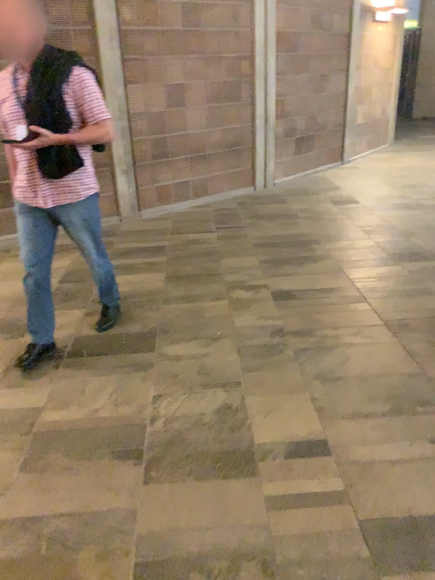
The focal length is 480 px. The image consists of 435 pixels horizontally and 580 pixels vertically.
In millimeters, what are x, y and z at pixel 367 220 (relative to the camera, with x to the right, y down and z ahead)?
(1505, -639, 4809)

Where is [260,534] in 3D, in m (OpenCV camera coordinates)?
(0.15, 0.84, 1.61)

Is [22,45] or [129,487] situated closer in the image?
[129,487]

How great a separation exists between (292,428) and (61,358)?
135 centimetres

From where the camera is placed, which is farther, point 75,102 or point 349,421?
point 75,102

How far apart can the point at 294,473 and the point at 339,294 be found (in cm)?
167

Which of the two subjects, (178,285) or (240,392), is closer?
(240,392)

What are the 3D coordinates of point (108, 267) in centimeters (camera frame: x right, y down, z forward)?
(-64, -10, 286)

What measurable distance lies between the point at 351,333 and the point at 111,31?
141 inches

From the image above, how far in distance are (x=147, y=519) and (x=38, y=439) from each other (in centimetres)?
67

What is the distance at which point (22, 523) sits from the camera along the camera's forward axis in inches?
66.5

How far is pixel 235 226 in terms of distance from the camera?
477cm

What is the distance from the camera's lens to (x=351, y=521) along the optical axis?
1.64m

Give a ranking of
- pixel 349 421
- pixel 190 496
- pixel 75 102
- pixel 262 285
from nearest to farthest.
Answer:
pixel 190 496 < pixel 349 421 < pixel 75 102 < pixel 262 285

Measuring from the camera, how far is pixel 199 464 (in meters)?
1.91

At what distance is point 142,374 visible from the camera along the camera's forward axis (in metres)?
2.51

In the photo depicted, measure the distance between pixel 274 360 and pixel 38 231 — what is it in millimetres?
1422

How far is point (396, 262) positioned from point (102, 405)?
252 centimetres

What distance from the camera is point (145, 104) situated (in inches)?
195

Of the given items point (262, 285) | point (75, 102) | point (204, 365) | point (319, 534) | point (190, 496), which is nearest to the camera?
point (319, 534)

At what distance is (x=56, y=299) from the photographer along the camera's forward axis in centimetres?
330

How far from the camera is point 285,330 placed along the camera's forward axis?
9.37 ft

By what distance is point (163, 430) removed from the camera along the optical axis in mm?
2102
